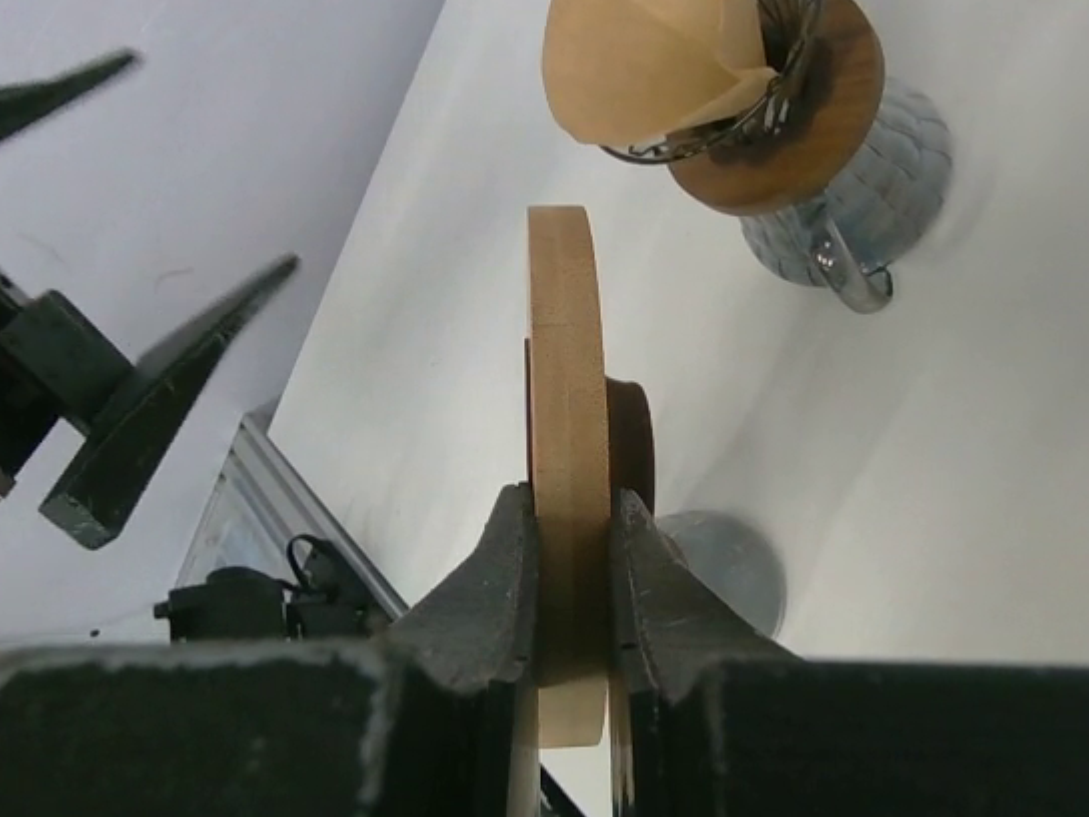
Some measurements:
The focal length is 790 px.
The physical width of the round wooden disc located at (567, 359) comes out to 13 mm.
From the viewpoint of this photo, the round wooden disc located at (567, 359) is 134 mm away.
From the lens, the handle is about 345 mm away.
The object referred to as the round wooden disc located at (567, 359) is roughly 98 mm long.
